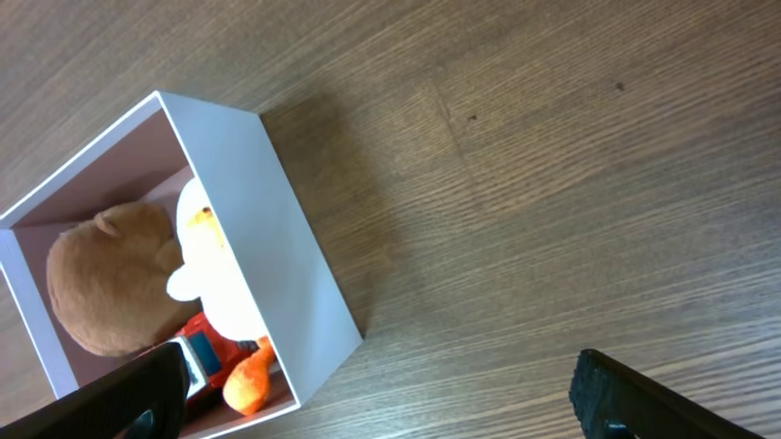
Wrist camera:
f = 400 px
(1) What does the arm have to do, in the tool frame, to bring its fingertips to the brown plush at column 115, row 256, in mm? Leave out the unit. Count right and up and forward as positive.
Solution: [-194, -69, 168]
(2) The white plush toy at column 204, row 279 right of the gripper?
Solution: No.
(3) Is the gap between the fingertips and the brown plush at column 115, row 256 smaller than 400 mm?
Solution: Yes.
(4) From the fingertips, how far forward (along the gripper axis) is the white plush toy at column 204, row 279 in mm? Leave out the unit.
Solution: 144
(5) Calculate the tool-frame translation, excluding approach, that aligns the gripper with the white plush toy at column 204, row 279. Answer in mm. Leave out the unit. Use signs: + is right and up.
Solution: [-120, -72]
